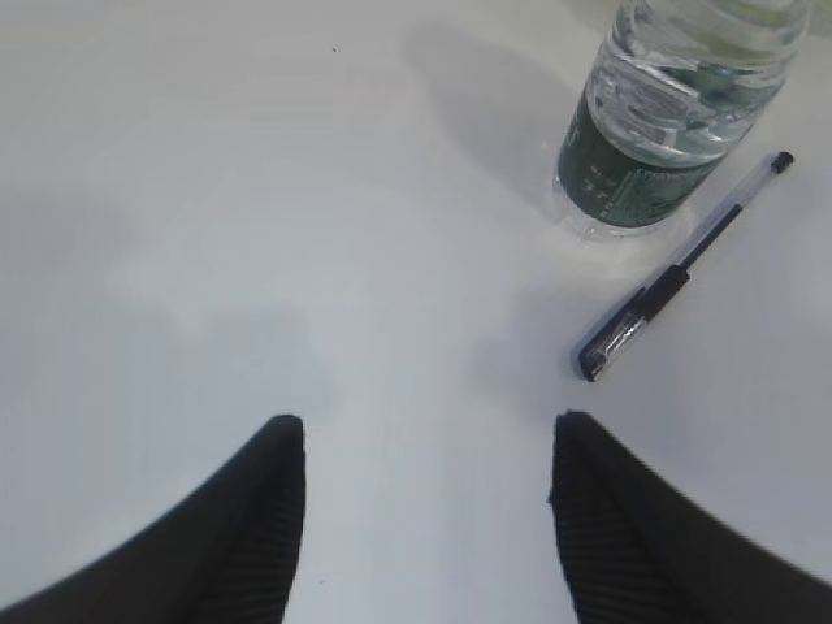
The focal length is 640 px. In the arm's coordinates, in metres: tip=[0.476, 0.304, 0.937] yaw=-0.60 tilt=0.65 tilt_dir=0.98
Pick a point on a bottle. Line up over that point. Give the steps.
Bottle: pixel (676, 105)
Where the gripper would land: (424, 470)
Offset right in the picture ~ 0.078 m
Offset up in the picture ~ 0.109 m
Picture right, in the arm's axes = (cos(yaw), sin(yaw)) = (cos(-0.60), sin(-0.60)) = (0.825, -0.565)
Picture up, in the arm's axes = (-sin(yaw), cos(yaw)) = (0.565, 0.825)
Move = offset right * picture right + offset up * picture up = 0.078 * (0.825, -0.565) + 0.109 * (0.565, 0.825) = (0.126, 0.046) m
New position = tip + move = (0.476, 0.304) + (0.126, 0.046) = (0.602, 0.350) m
Distance to move = sqrt(0.126**2 + 0.046**2) = 0.134 m
Lined up to begin with (within 0.02 m)? 0.134 >= 0.02, so no
